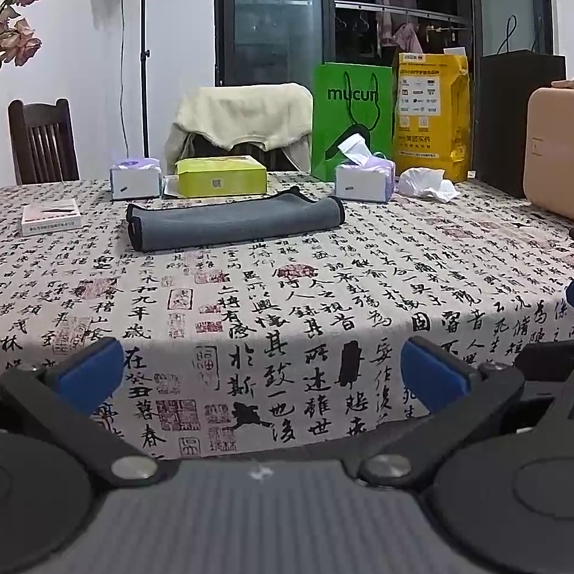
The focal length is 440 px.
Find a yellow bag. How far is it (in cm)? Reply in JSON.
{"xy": [431, 113], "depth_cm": 94.3}
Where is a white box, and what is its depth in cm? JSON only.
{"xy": [50, 218], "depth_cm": 61.4}
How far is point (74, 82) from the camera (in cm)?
159.8
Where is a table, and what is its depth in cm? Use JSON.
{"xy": [324, 311], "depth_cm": 38.2}
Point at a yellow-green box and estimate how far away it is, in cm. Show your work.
Position in the image: (219, 175)
Opposite edges: (175, 179), (266, 174)
Apparent size = √((266 - 175)² + (179 - 174)²) = 91 px
Physical size ≈ 17.5 cm
Depth = focal length · physical size / apparent size = 440 · 17.5 / 91 = 84.6 cm
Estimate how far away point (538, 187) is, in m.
0.709
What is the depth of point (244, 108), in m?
1.749
